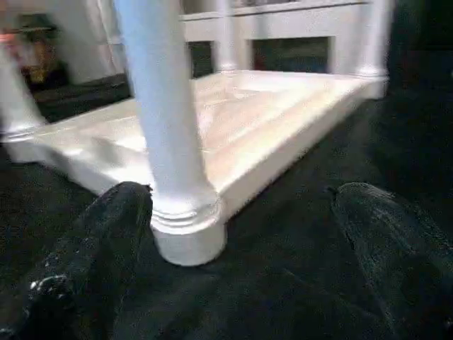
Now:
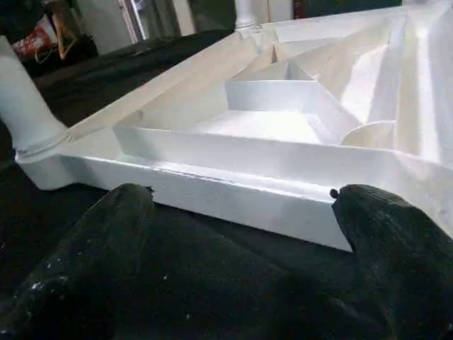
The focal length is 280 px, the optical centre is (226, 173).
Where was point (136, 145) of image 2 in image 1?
[115, 156]
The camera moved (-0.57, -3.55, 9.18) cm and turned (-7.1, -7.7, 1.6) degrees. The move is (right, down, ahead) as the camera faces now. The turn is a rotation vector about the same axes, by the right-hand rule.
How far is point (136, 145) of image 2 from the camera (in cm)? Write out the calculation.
Match in image 1: (115, 156)
Lens distortion: small
Corrected for the turn = (115, 156) rotated by (7.1, 7.7, -1.6) degrees = (154, 125)
Parallax in y = 125 - 145 = -20 px
Pixels from centre = 125 - 173 = -48 px
Depth = (focal length * move down - pixels from centre * move ahead) / parallax = (280 * (-3.55) - (-48) * 9.18) / (-20) = (-994 - (-440.64)) / (-20) = -553.36 / (-20) = 27.7 cm
